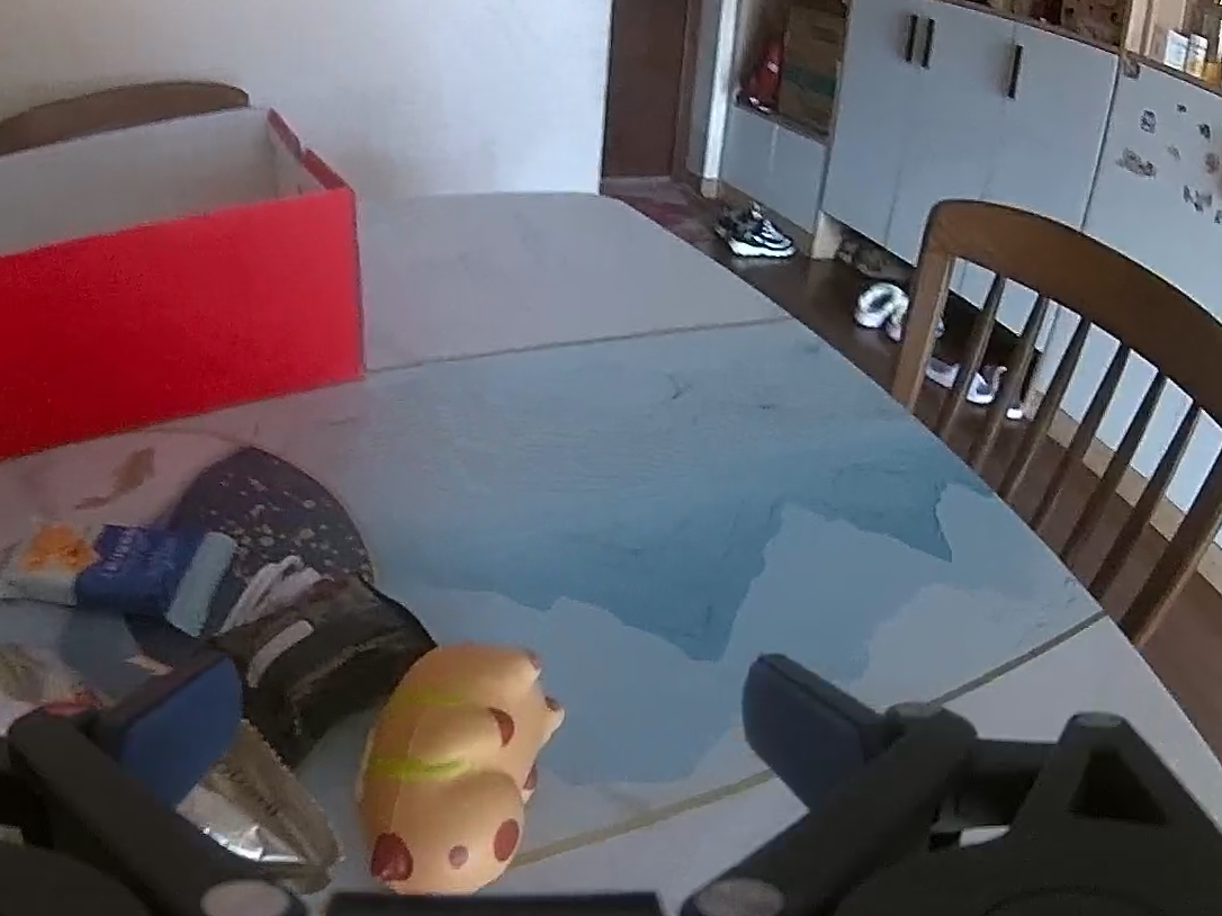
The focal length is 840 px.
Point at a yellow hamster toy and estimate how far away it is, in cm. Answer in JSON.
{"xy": [449, 771], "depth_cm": 20.6}
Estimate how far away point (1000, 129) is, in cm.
175.5
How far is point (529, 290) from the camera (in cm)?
54.4
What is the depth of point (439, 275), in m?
0.561
